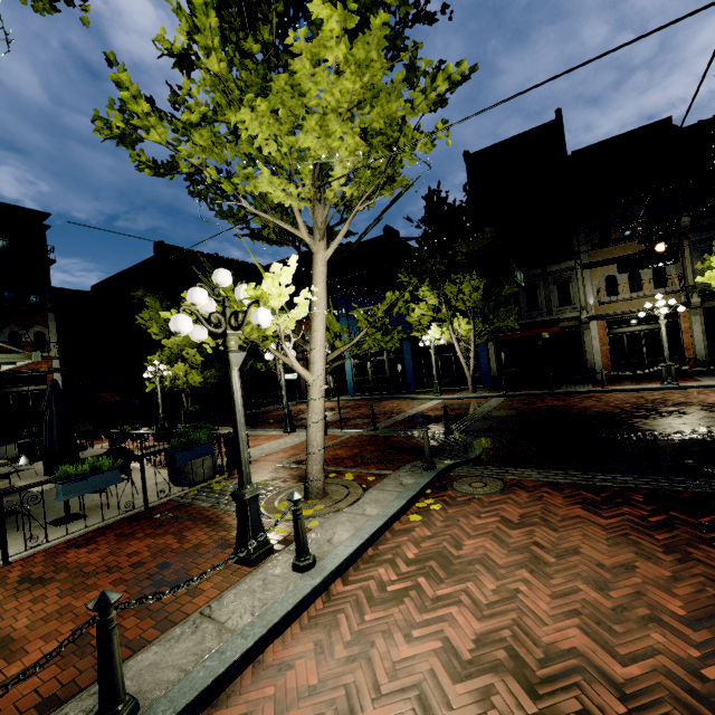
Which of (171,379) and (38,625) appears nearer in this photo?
(38,625)

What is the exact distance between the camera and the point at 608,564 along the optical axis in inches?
149

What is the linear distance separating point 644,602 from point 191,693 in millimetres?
3850

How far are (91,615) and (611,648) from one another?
194 inches

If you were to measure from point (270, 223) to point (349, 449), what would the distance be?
603cm

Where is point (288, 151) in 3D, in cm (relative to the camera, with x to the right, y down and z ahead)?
(-91, -274, 476)

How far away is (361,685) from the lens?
271 cm

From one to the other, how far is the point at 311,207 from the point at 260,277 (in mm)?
28434

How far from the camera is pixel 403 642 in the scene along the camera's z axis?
307 centimetres

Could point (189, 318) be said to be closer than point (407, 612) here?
No

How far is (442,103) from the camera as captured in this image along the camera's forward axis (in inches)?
183

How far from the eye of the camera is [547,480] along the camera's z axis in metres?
6.28

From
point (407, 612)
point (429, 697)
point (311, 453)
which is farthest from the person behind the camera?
point (311, 453)

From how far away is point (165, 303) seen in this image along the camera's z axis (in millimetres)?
19234

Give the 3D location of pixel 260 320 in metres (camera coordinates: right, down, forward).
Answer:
(-1.13, -0.44, 4.16)

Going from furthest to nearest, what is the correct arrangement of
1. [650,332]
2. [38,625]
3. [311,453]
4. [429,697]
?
[650,332] → [311,453] → [38,625] → [429,697]

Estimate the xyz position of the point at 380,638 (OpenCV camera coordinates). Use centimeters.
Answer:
(20, 248, 315)

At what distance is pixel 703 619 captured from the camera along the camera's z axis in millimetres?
2953

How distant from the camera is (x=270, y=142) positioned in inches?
181

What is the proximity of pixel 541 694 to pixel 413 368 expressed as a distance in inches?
879

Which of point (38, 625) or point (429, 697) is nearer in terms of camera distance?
point (429, 697)

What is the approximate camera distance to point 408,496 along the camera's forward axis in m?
5.91

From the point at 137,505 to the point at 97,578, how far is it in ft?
9.14
